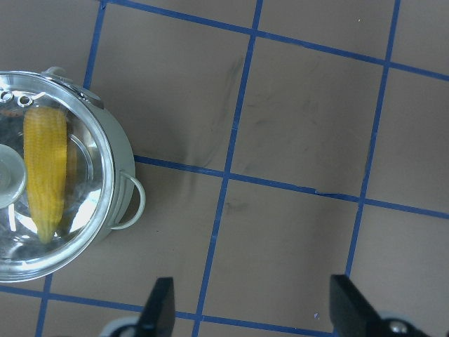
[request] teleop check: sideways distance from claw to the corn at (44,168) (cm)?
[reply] left: 24.7 cm
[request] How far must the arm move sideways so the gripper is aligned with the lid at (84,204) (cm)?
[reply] left: 21.6 cm
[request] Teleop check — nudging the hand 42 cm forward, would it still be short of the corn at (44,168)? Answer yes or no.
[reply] no
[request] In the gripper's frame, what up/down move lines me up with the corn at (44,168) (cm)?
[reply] up: 3.4 cm
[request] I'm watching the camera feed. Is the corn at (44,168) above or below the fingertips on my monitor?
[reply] above
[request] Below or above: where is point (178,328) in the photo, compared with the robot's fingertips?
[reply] below
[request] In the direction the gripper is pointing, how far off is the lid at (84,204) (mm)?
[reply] about 306 mm
